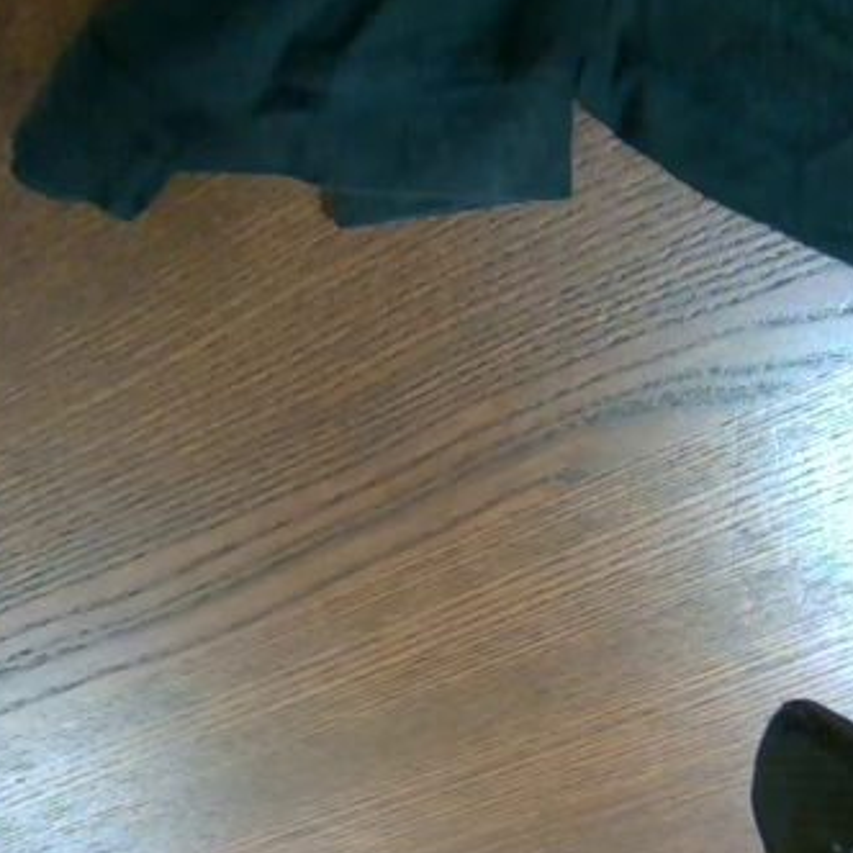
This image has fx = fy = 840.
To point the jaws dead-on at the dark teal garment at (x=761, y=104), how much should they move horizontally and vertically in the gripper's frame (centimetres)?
7.5 cm to the right and 6.3 cm up
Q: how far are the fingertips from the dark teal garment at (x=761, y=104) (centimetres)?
13.9 cm
